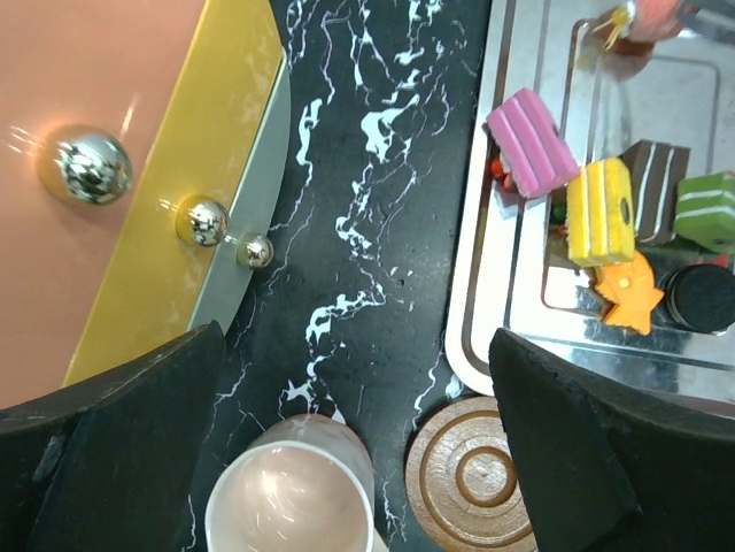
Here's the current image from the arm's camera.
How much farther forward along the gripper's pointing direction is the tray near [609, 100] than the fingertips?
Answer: 23.2 cm forward.
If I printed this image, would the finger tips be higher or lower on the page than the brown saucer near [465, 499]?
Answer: Higher.
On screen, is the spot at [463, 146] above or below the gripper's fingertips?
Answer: Above.
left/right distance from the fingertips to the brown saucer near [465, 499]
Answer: 7.4 cm right.
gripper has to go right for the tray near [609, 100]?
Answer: Yes.
